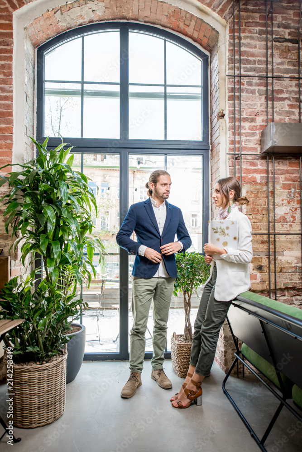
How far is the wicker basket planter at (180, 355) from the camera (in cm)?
239.8
